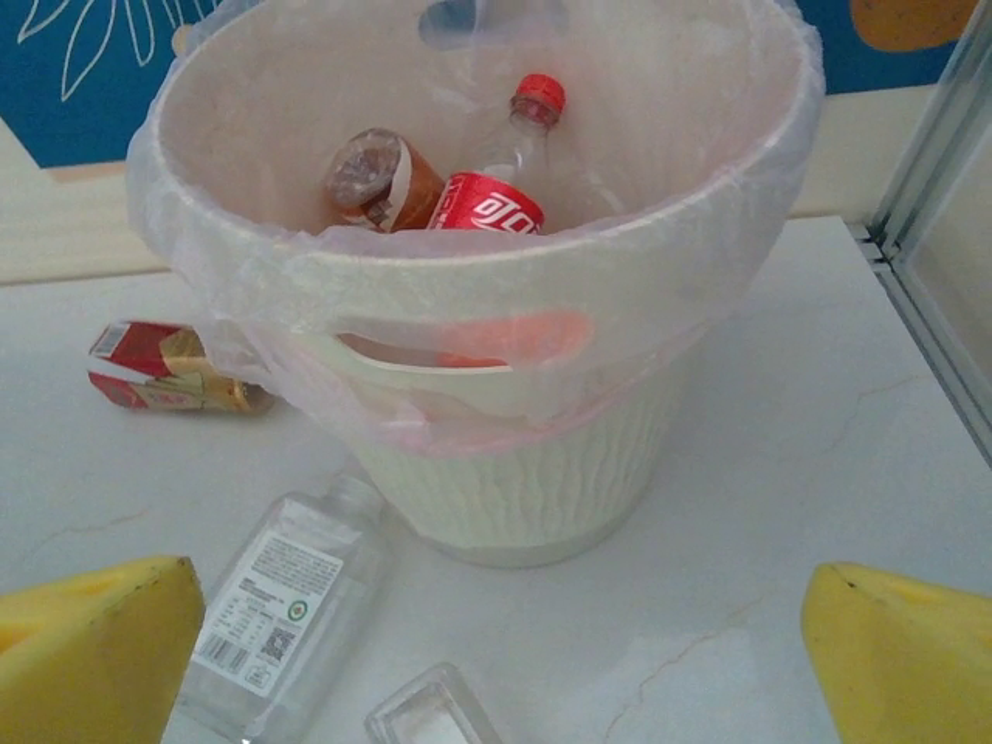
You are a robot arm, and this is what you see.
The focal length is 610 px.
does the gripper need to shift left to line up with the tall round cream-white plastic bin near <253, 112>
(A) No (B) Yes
B

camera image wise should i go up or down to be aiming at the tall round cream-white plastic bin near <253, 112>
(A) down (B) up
B

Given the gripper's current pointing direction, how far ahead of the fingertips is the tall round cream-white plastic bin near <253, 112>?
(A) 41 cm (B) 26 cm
B

